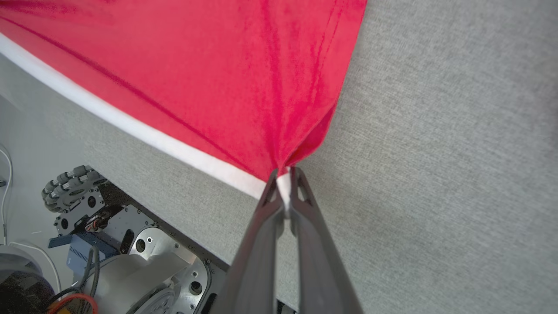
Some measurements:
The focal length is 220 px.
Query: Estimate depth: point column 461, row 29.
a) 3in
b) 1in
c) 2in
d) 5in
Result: d
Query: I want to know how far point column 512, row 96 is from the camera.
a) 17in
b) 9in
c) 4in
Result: c
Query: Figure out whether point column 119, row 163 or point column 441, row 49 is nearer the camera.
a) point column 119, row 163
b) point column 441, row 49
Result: b
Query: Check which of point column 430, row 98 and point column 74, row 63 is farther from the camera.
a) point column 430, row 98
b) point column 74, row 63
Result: b
